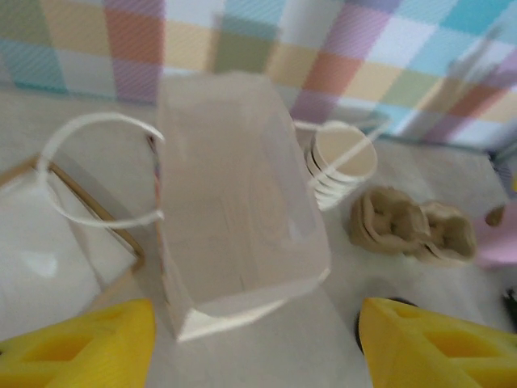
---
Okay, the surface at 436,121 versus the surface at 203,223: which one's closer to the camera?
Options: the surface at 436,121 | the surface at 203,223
the surface at 203,223

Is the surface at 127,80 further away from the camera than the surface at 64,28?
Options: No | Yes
Yes

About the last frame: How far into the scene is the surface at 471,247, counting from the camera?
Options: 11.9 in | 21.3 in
21.3 in

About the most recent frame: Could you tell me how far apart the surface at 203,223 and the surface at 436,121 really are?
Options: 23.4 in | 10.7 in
23.4 in

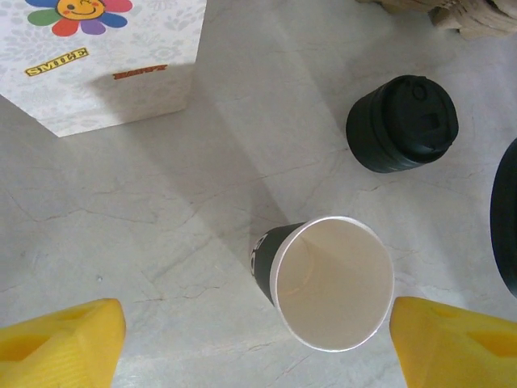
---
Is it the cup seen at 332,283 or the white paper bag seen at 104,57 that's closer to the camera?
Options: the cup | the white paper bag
the white paper bag

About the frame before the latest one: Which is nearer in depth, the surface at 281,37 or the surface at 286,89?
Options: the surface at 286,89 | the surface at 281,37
the surface at 281,37

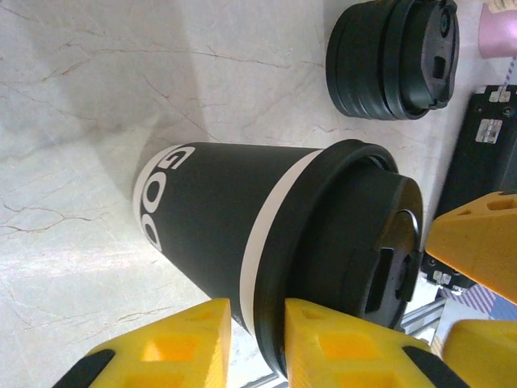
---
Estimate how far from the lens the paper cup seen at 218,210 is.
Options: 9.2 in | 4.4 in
4.4 in

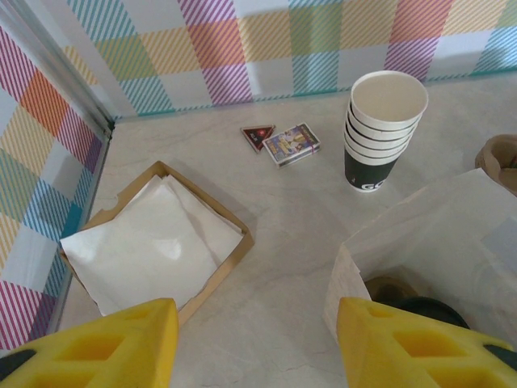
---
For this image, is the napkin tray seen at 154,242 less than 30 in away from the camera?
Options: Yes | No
Yes

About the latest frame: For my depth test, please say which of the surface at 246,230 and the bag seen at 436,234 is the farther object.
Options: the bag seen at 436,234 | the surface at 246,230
the surface at 246,230

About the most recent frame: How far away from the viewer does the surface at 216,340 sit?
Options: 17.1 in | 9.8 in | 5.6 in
17.1 in

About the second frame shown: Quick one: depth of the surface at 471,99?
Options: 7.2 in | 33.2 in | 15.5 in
15.5 in

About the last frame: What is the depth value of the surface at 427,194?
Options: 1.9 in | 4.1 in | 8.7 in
8.7 in

